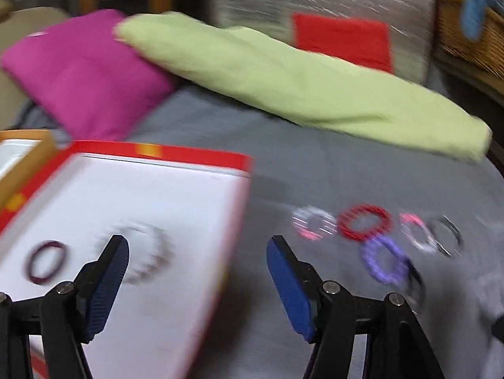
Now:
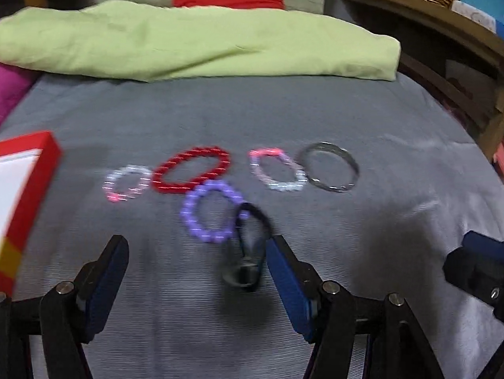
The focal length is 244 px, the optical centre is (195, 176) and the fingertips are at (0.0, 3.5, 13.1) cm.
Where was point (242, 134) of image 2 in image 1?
[391, 197]
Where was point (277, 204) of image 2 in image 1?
[421, 262]
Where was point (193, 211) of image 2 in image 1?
[375, 260]
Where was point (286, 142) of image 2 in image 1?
[420, 211]
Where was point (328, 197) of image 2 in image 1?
[447, 262]
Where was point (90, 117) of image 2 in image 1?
[256, 147]
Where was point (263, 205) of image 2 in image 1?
[413, 261]
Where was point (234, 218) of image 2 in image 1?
[401, 267]
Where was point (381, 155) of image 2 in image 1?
[473, 232]
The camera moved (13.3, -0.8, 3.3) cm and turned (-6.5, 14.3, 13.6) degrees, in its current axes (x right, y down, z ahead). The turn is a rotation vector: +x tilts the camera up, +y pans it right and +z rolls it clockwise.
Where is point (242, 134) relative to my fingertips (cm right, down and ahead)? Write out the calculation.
Match in image 1: (391, 197)
Lens distortion: too large to triangulate
Depth ≈ 26.0 cm
Right of the camera ≈ 5.1 cm
Down from the camera ≈ -4.6 cm
Offset = (right, down, depth) - fingertips = (5.1, -4.6, 26.0) - (0.0, 3.5, 13.1) = (5.1, -8.1, 12.9) cm
Between the fingers? no
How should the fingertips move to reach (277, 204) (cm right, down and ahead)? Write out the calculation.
Match in image 1: (421, 262)
Lens distortion: too large to triangulate
Depth ≈ 19.0 cm
Right of the camera ≈ 6.6 cm
Down from the camera ≈ 2.3 cm
Offset = (right, down, depth) - fingertips = (6.6, 2.3, 19.0) - (0.0, 3.5, 13.1) = (6.6, -1.2, 5.9) cm
Between the fingers? no
